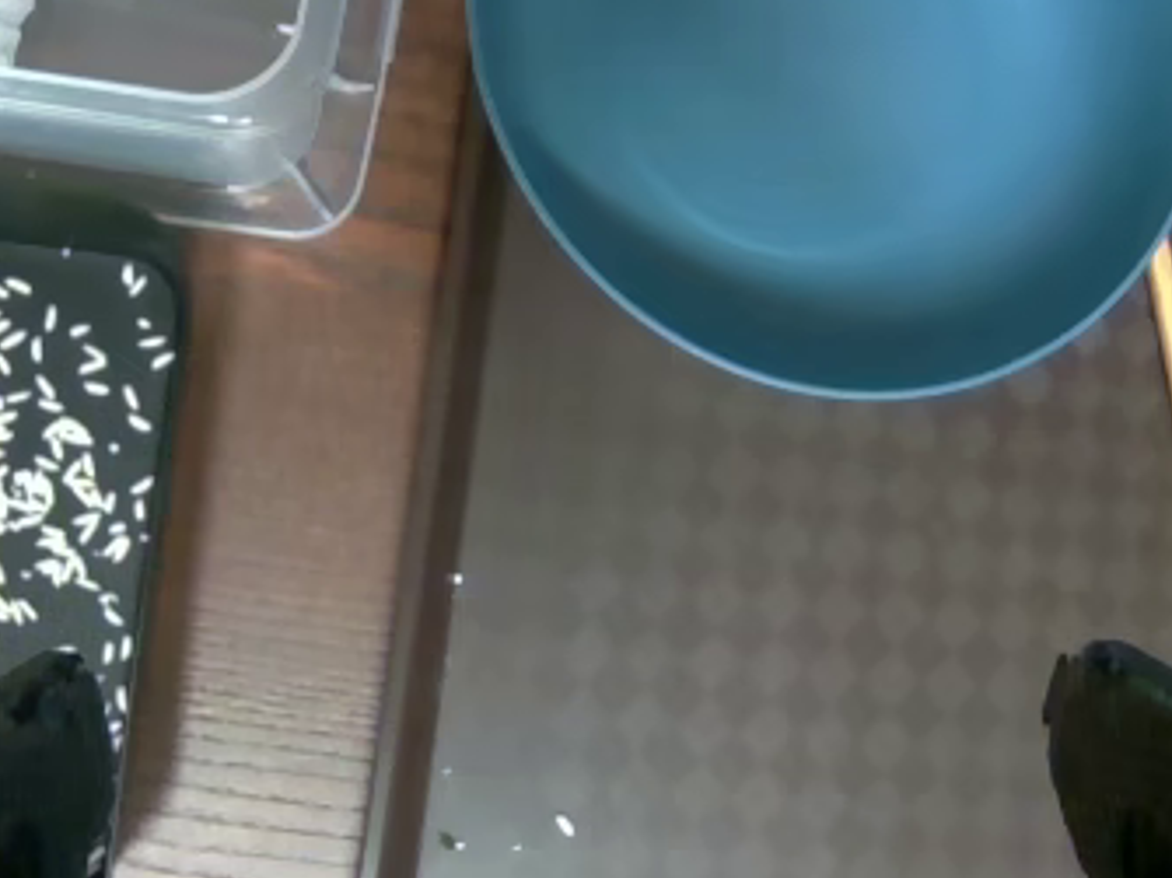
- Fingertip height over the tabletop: 21.6 cm
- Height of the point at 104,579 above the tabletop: 0.0 cm
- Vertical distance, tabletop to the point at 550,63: 1.6 cm
